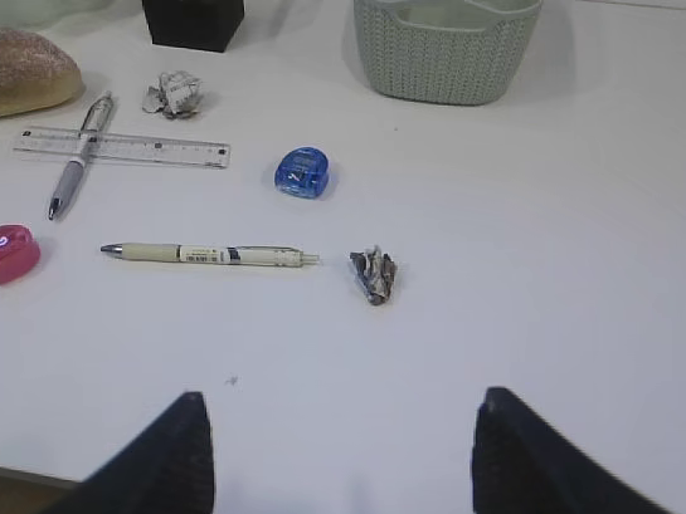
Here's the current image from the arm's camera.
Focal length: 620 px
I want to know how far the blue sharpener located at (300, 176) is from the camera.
roughly 45.5 centimeters
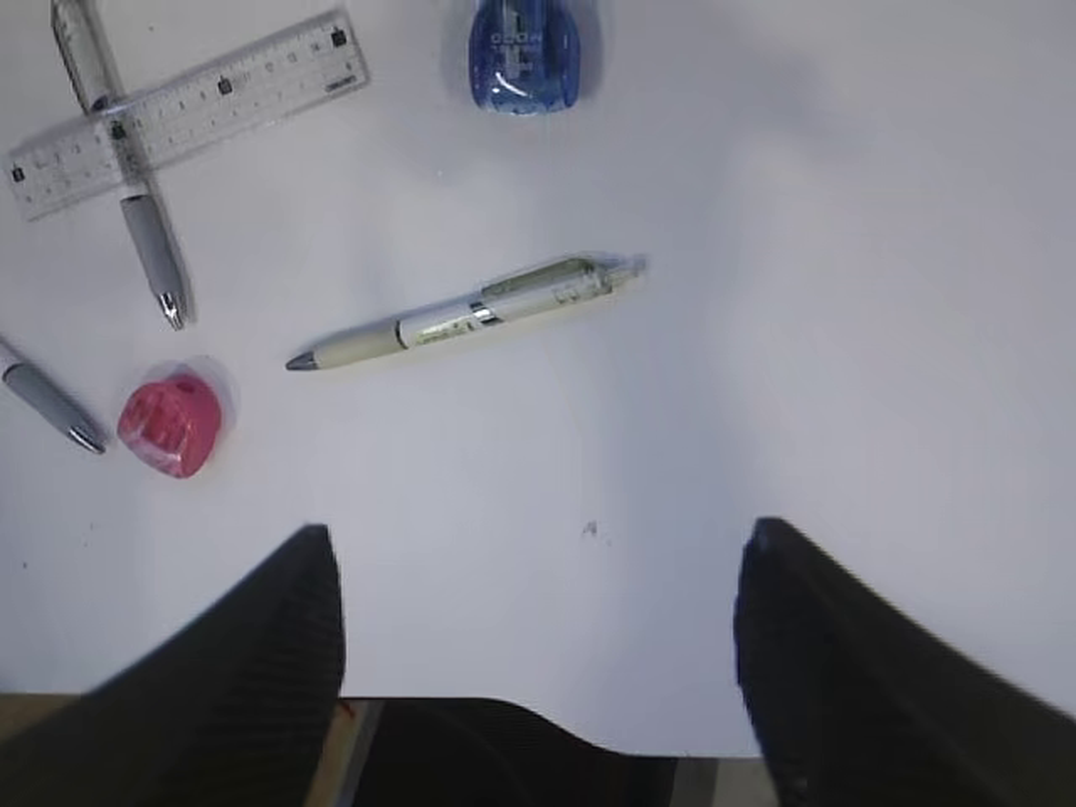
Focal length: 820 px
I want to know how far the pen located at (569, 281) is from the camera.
roughly 29.6 centimeters
